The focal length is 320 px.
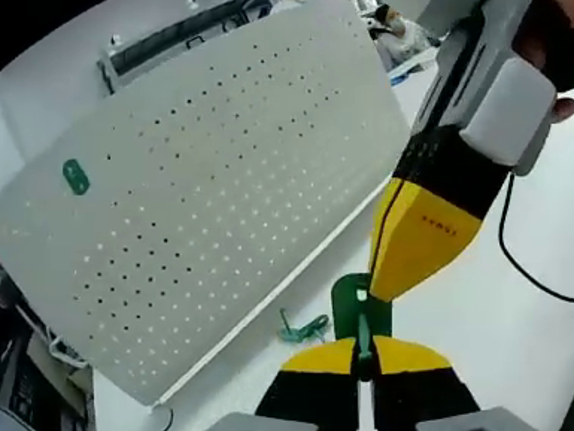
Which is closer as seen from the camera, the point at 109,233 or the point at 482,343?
the point at 482,343

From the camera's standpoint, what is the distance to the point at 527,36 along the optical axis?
0.067 meters

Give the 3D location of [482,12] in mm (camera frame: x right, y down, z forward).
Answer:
(74, -82, 89)

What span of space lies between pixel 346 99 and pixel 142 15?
2824mm

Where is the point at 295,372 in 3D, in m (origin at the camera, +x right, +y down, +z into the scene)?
(0.001, 0.045, 0.083)

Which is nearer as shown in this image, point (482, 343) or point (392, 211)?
point (392, 211)

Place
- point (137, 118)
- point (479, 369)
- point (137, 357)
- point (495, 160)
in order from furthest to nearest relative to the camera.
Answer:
point (137, 357) → point (137, 118) → point (479, 369) → point (495, 160)

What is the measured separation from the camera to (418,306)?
32.6cm

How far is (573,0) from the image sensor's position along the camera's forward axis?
0.058 meters

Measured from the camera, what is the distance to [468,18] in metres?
0.099

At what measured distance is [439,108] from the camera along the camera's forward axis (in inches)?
4.68

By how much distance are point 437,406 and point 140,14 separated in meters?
3.242

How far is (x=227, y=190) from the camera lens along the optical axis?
1.433 ft

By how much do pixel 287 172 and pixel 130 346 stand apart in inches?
13.98

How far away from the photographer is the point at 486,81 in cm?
7.1

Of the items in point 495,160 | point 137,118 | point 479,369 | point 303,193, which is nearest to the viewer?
point 495,160

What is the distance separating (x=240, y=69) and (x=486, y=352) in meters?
0.463

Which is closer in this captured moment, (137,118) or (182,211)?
(137,118)

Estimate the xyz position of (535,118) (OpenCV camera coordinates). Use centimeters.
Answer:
(7.1, -2.8, 6.7)

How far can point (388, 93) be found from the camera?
22.49 inches

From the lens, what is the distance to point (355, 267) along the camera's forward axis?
44.5 cm

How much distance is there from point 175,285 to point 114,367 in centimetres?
16.6

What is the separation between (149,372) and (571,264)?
1.844 feet
